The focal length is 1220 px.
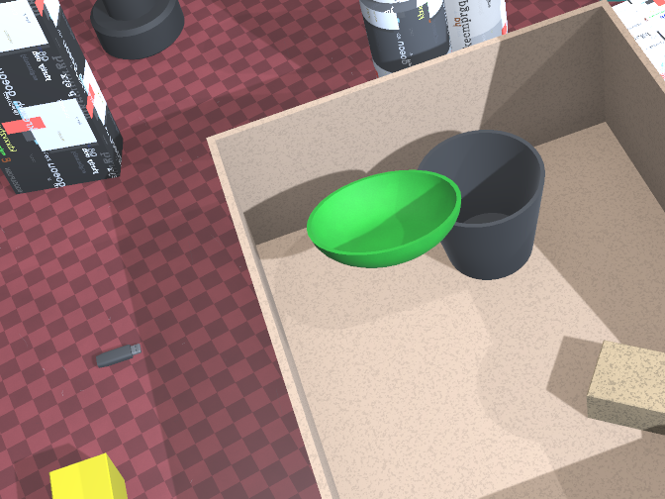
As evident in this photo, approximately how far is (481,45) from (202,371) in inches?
12.04

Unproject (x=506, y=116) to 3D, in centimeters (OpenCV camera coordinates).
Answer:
(13.0, -10.0, 91.3)

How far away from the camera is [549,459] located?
0.776 metres

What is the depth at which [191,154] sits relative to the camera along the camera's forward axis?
101.9 centimetres

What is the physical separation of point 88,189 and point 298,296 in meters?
0.229

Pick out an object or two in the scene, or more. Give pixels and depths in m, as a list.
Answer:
- bowl [385, 218]: 0.833 m
- cup [488, 196]: 0.898 m
- plug [118, 355]: 0.894 m
- box [656, 392]: 0.758 m

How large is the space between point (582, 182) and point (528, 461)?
23.9cm

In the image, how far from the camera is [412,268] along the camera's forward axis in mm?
894

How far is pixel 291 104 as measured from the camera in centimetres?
103.4

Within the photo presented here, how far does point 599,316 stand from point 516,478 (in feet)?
0.447

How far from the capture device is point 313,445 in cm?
68.1

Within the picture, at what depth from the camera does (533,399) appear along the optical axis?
0.806 metres

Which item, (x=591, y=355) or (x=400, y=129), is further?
(x=400, y=129)

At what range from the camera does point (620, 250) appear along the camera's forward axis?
86.7cm

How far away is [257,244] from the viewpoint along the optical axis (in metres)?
0.938

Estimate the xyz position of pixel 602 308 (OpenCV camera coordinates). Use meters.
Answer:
(0.187, 0.041, 0.840)

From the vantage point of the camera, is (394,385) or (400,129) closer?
(394,385)
